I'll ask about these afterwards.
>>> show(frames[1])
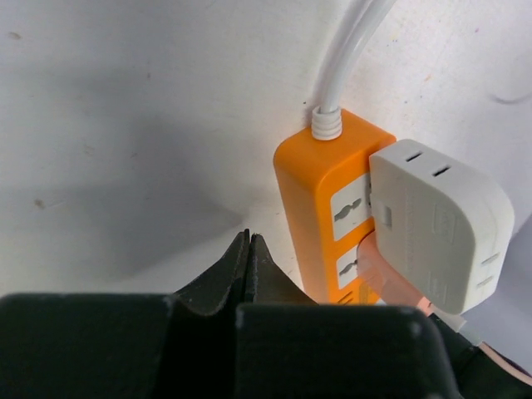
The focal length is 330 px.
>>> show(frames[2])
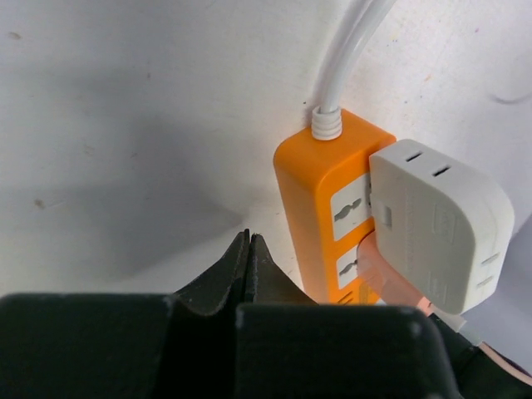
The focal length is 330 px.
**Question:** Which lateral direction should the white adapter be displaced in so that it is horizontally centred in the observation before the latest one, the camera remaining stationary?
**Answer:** left

